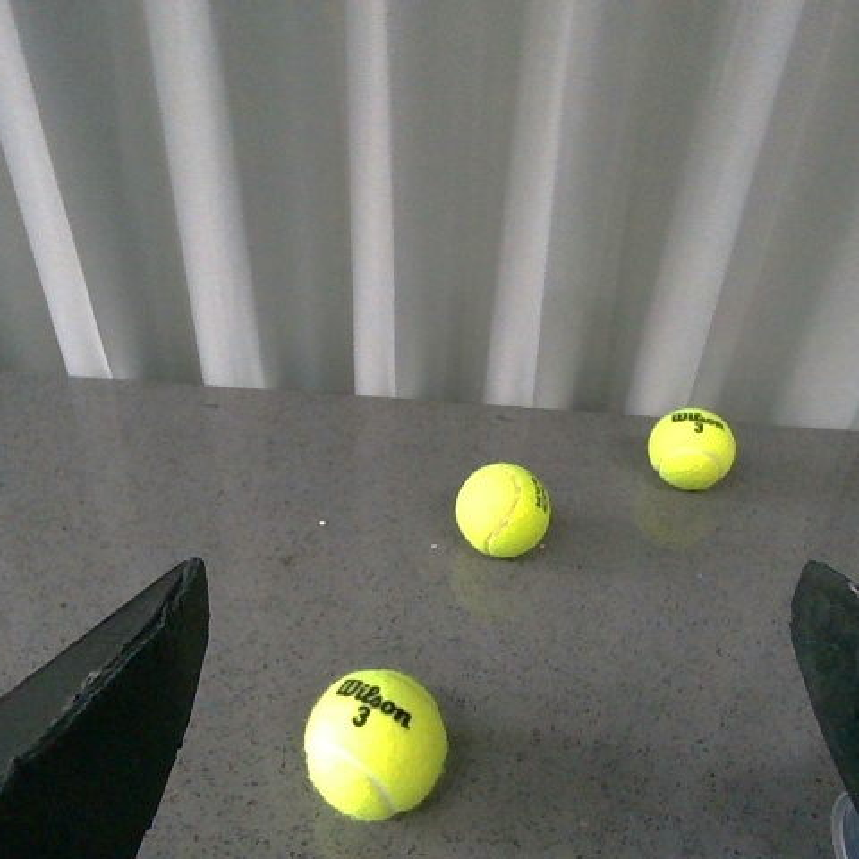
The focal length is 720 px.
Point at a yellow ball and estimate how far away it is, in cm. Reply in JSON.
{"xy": [689, 442], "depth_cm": 57.8}
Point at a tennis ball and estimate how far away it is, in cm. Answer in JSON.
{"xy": [376, 743], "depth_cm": 32.1}
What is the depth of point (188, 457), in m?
0.61
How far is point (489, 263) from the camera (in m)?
0.66
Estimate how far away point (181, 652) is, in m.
0.09
